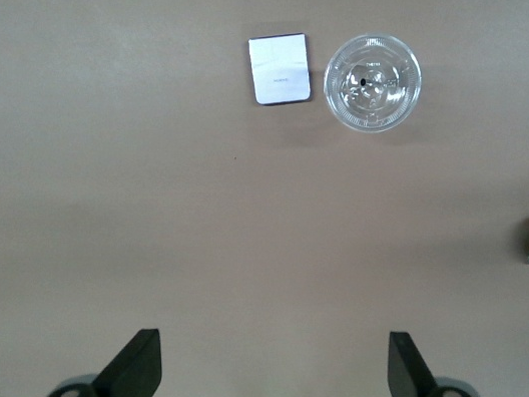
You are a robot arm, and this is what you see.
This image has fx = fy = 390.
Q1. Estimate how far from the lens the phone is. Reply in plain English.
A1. The phone appears at a camera distance of 52.1 cm.

